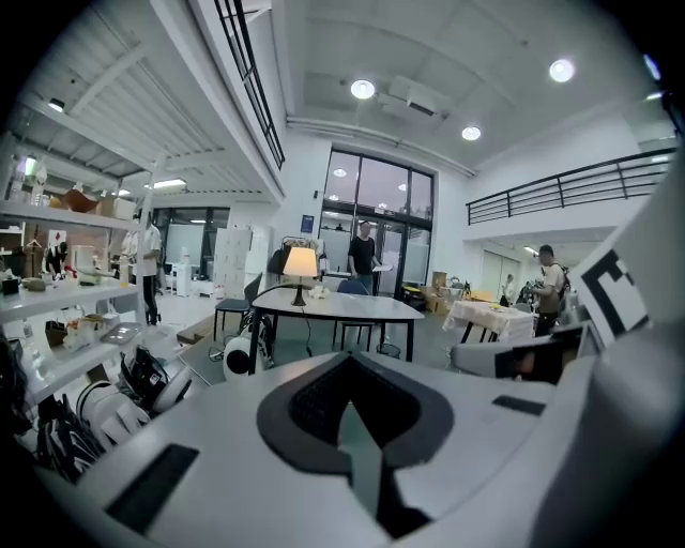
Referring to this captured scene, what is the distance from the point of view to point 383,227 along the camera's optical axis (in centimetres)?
465.7

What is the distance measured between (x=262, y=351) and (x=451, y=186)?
660.9 cm

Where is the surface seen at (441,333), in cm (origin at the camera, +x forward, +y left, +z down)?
(256.7, -173.6, 112.0)

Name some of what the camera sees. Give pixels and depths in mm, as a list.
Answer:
- lamp (300, 263): 950 mm

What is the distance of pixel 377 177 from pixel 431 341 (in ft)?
15.46

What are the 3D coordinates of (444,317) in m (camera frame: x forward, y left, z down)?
(3.569, -2.466, 1.140)

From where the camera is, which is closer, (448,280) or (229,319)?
(229,319)

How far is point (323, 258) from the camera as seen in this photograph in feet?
12.61

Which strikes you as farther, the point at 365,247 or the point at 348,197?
the point at 348,197

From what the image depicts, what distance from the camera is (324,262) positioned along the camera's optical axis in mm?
3827

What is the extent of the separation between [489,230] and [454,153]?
276.0 cm

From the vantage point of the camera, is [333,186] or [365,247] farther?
[333,186]

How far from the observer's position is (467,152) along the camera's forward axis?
383.3 cm

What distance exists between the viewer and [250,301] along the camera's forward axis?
1623 millimetres

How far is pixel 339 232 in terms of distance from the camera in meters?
4.44

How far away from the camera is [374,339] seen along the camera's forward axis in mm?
2205

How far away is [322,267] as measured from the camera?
3828mm

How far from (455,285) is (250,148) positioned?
18.743 ft
